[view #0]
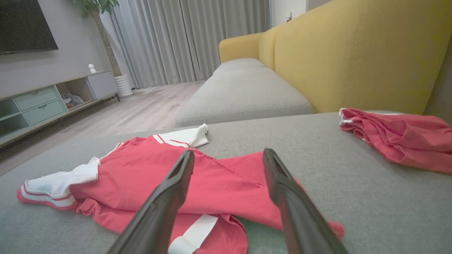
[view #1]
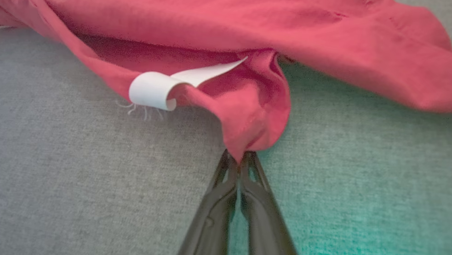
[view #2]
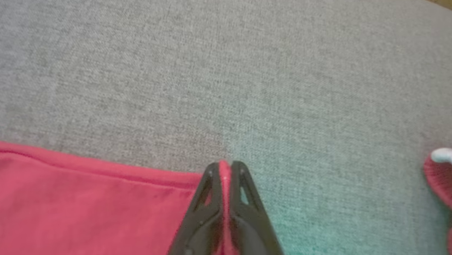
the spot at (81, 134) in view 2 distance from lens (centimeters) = 10
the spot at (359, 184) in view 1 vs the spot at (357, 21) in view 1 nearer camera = spot at (359, 184) in view 1
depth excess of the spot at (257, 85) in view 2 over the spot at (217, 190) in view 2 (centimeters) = 4
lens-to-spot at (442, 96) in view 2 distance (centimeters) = 15
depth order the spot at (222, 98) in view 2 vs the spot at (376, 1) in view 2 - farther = spot at (376, 1) in view 2
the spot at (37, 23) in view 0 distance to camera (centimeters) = 186
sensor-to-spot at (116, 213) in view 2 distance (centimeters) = 9
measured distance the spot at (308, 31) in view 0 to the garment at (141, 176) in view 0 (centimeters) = 83
